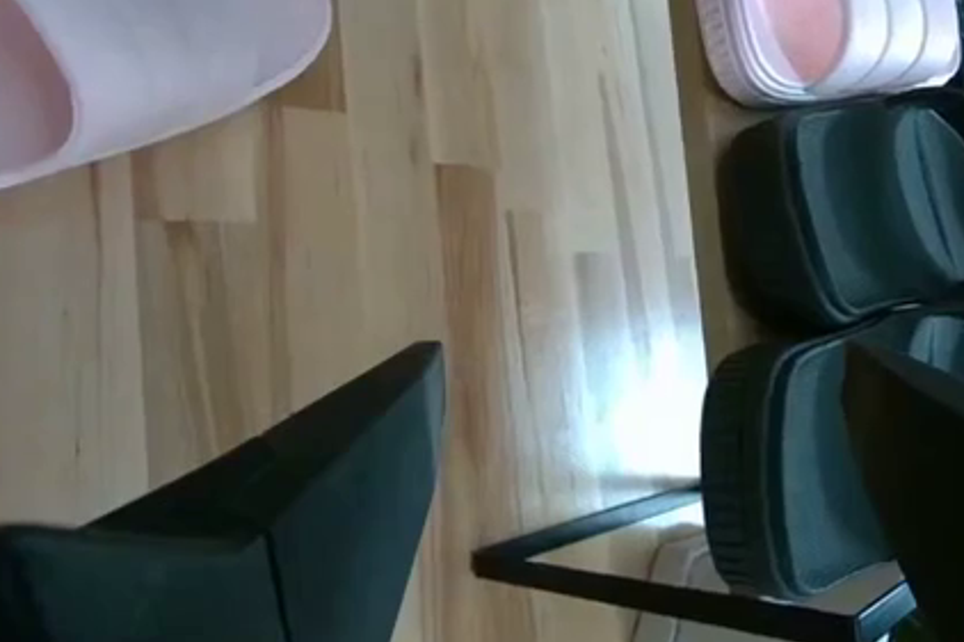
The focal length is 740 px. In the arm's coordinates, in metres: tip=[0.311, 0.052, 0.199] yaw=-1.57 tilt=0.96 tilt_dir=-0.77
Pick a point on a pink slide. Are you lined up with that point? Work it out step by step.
Pink slide: pixel (53, 39)
Where the gripper would land if it went straight down: (178, 410)
Error right in the picture ≈ -0.063 m
Error up in the picture ≈ 0.089 m
Picture right, in the arm's axes = (cos(yaw), sin(yaw)) = (cos(-1.57), sin(-1.57)) = (0.001, -1.000)
Picture up, in the arm's axes = (-sin(yaw), cos(yaw)) = (1.000, 0.001)
Move = error right × picture right + error up × picture up = -0.063 × (0.001, -1.000) + 0.089 × (1.000, 0.001) = (0.089, 0.063) m
Goal = tip + move = (0.311, 0.052) + (0.089, 0.063) = (0.400, 0.115) m
Distance to move = √(0.089² + 0.063²) = 0.109 m
Lined up (within 0.02 m)? 0.109 ≥ 0.02, so no
